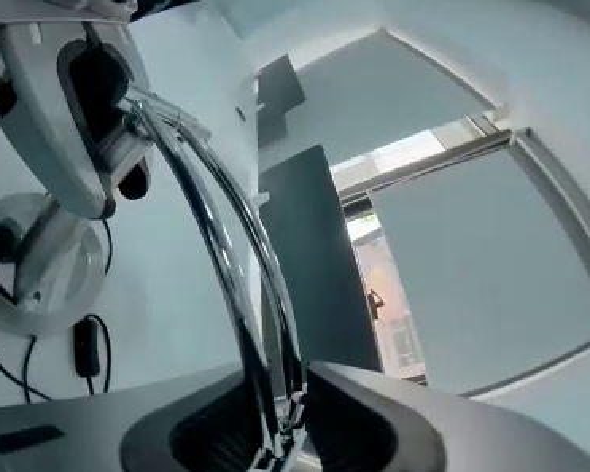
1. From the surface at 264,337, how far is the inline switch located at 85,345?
36.4 cm or so.
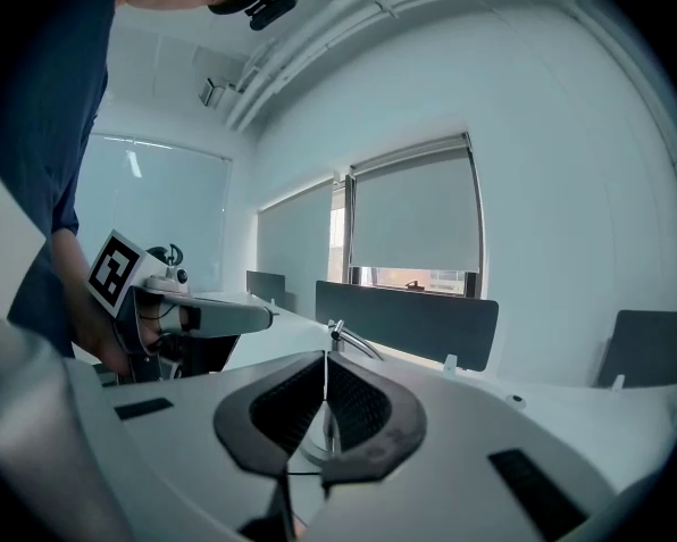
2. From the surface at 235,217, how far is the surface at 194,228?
47.9 cm or so.
